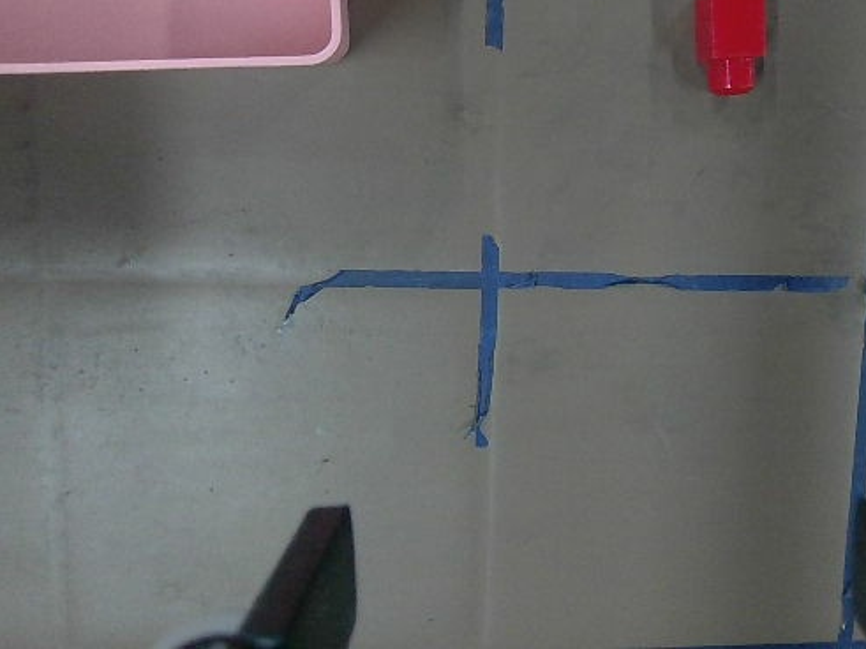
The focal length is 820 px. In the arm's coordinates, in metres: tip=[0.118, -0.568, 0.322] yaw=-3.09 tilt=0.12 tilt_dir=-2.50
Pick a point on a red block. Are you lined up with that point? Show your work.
Red block: at (729, 37)
Going straight down, the gripper lands at: (506, 300)
Offset right in the image ≈ 0.123 m
Offset up in the image ≈ 0.146 m
Image right, in the arm's axes = (cos(yaw), sin(yaw)) = (cos(-3.09), sin(-3.09)) = (-0.999, -0.052)
Image up, in the arm's axes = (-sin(yaw), cos(yaw)) = (0.052, -0.999)
Move = offset right × image right + offset up × image up = 0.123 × (-0.999, -0.052) + 0.146 × (0.052, -0.999) = (-0.115, -0.152) m
New position = tip + move = (0.118, -0.568) + (-0.115, -0.152) = (0.003, -0.720) m
Length of the move = √((-0.115)² + (-0.152)²) = 0.191 m
Lined up (within 0.02 m)? 0.191 ≥ 0.02, so no
